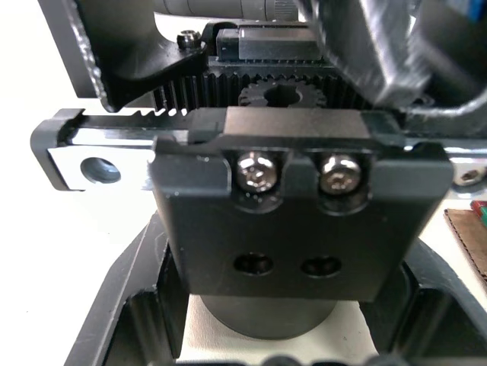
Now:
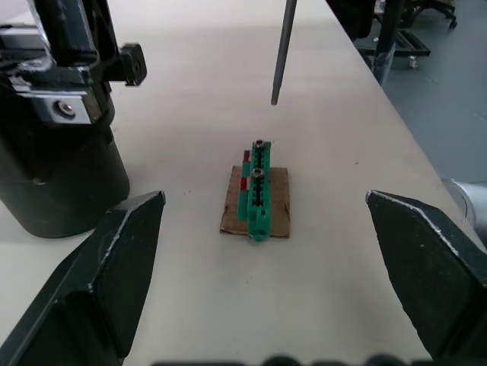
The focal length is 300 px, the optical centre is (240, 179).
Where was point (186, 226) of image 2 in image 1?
hidden
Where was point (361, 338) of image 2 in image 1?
out of view
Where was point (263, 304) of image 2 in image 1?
out of view
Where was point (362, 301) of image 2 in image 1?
out of view
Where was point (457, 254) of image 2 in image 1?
on the gripper
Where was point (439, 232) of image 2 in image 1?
on the gripper
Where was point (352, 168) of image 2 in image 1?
out of view
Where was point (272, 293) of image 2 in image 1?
out of view
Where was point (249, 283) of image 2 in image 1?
out of view
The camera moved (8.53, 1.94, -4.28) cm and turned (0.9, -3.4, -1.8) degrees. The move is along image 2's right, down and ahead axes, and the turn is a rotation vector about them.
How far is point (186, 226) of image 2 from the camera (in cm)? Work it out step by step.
In image 1: hidden, so can't triangulate
Estimated depth ≈ 12.3 cm
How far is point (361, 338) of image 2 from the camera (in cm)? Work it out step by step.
In image 1: out of view, so can't triangulate
Estimated depth ≈ 8.6 cm
